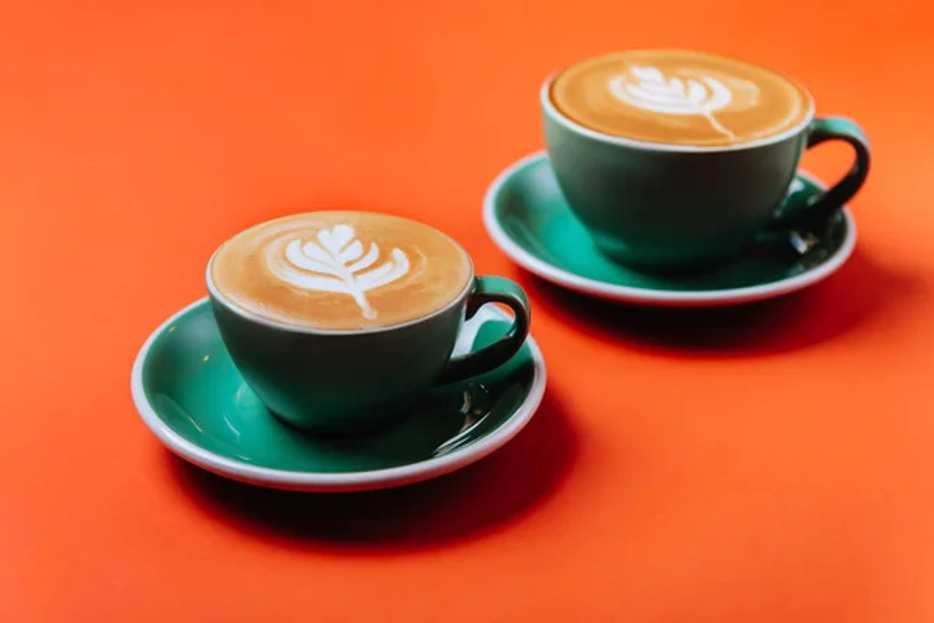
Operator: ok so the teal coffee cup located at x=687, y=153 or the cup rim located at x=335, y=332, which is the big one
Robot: The teal coffee cup
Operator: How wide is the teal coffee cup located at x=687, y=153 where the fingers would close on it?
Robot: Approx. 86 mm
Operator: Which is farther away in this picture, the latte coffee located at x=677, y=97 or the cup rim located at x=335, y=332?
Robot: The latte coffee
